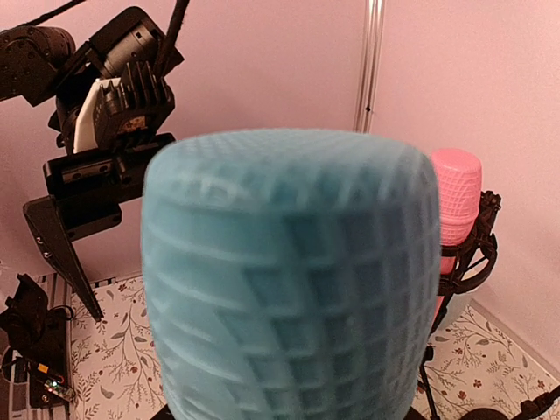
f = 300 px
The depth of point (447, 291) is 6.9 inches.
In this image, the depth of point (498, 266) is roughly 18.5 inches.
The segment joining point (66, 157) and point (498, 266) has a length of 26.1 inches.
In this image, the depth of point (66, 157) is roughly 6.2 inches.
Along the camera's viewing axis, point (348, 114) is 27.7 inches out.
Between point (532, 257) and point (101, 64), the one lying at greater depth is point (532, 257).
